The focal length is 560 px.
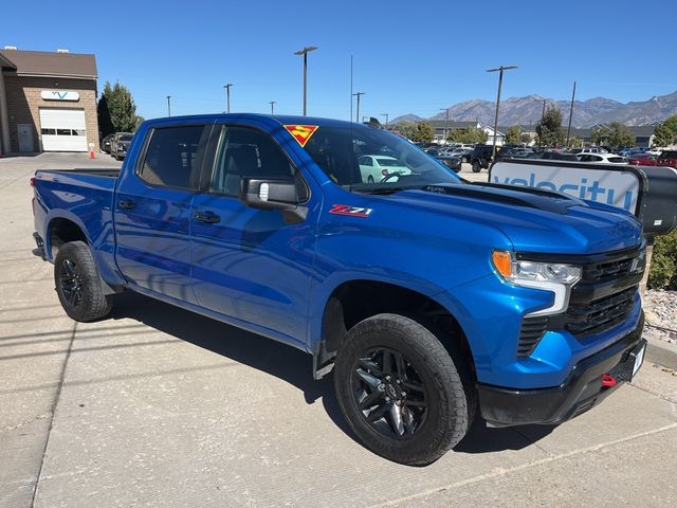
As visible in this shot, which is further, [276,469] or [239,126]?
[239,126]

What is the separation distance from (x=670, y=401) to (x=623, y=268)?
1.65 m

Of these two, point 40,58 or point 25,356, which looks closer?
point 25,356

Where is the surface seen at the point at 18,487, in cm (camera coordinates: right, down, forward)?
(-162, 118, 281)

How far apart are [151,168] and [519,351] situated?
318 cm

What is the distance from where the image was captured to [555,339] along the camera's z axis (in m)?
2.57

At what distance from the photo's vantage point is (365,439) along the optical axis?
3.18 metres

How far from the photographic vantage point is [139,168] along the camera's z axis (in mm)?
4480

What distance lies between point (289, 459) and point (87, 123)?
4428 cm

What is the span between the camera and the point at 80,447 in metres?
3.19

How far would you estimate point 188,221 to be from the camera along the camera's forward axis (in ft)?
12.7

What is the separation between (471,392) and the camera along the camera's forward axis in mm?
2842

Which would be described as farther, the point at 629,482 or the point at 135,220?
the point at 135,220

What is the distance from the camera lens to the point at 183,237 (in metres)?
3.92

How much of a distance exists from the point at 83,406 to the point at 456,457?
2.40 metres

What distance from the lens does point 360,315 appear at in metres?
3.47

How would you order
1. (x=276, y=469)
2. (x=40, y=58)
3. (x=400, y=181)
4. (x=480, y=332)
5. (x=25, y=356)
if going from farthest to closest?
(x=40, y=58) → (x=25, y=356) → (x=400, y=181) → (x=276, y=469) → (x=480, y=332)

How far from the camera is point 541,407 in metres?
2.61

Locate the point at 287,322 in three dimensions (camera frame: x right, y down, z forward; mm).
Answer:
(-313, 417, 3406)

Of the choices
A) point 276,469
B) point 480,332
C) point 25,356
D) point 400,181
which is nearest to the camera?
point 480,332

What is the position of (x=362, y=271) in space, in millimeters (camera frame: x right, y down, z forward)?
(125, 92, 2932)

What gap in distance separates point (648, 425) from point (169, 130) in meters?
4.03

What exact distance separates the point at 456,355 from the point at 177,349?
270 centimetres
